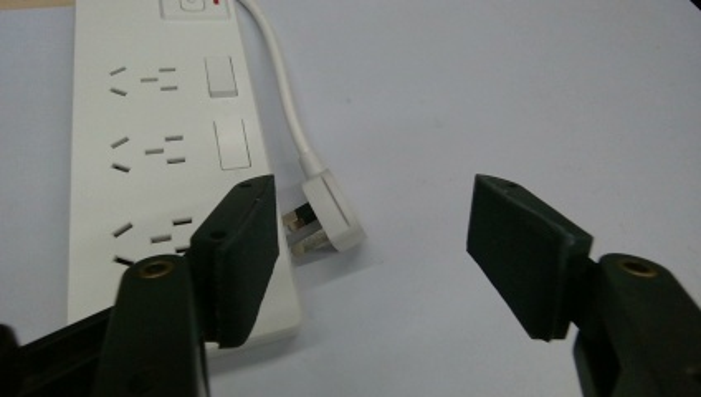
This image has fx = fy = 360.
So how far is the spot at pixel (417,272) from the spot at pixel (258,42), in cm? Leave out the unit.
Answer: 18.4
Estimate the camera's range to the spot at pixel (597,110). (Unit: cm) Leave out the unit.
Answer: 29.7
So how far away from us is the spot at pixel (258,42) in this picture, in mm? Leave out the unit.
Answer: 245
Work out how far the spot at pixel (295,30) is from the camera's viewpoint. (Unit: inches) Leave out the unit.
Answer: 10.2
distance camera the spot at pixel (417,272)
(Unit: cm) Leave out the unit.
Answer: 19.8
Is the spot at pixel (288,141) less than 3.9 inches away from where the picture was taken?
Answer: No.
